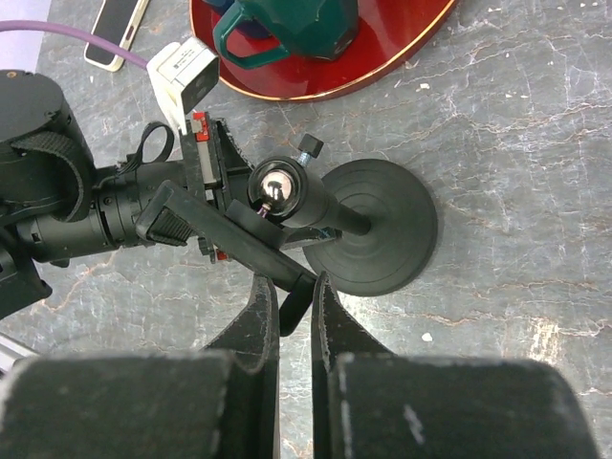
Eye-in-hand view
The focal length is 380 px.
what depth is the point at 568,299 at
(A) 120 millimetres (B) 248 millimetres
(B) 248 millimetres
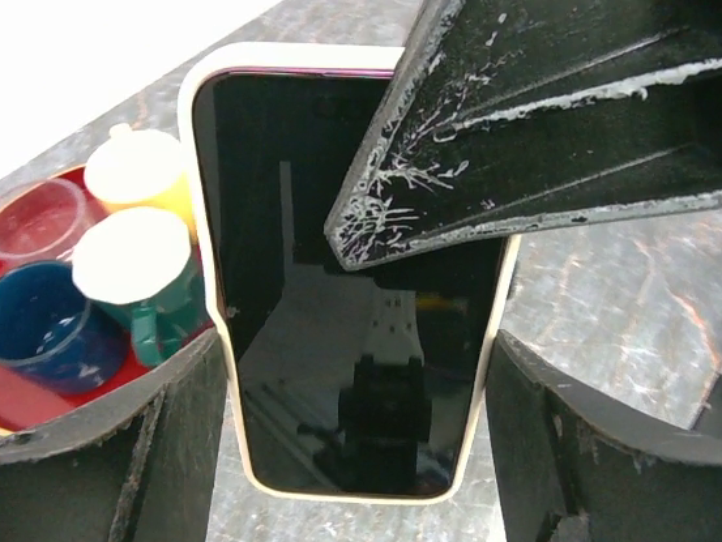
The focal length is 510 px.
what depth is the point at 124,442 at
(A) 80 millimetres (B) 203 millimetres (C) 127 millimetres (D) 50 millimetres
(A) 80 millimetres
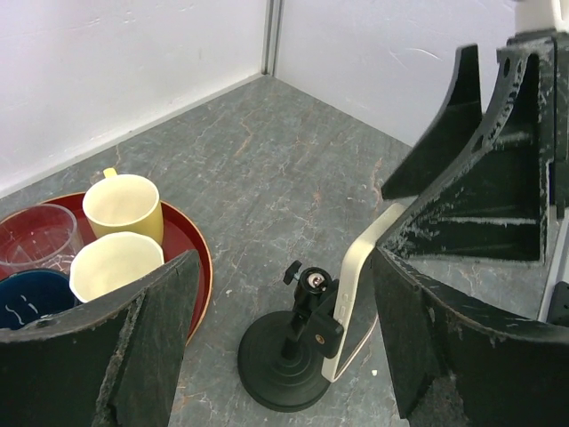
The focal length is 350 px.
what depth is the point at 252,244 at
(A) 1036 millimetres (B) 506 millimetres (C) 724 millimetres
(B) 506 millimetres
